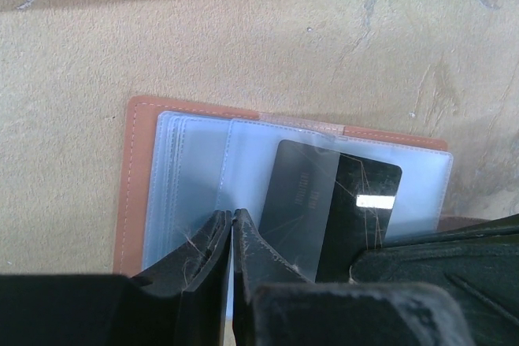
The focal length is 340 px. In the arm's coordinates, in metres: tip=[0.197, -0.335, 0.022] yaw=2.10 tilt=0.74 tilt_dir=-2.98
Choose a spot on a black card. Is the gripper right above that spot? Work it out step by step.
Black card: pixel (330, 186)
Going straight down, the gripper lands at: (221, 207)
Offset right in the picture: about 0.046 m
Offset up in the picture: about 0.011 m
Picture right, in the arm's axes = (cos(yaw), sin(yaw)) = (cos(2.10), sin(2.10)) = (-0.505, 0.863)
Picture up, in the arm's axes = (-sin(yaw), cos(yaw)) = (-0.863, -0.505)
Move = offset right * picture right + offset up * picture up = 0.046 * (-0.505, 0.863) + 0.011 * (-0.863, -0.505) = (-0.033, 0.034) m
Target = tip + move = (0.197, -0.335) + (-0.033, 0.034) = (0.164, -0.301) m
Length of the move = sqrt((-0.033)^2 + 0.034^2) = 0.047 m
Lined up (within 0.02 m)? 0.047 >= 0.02, so no
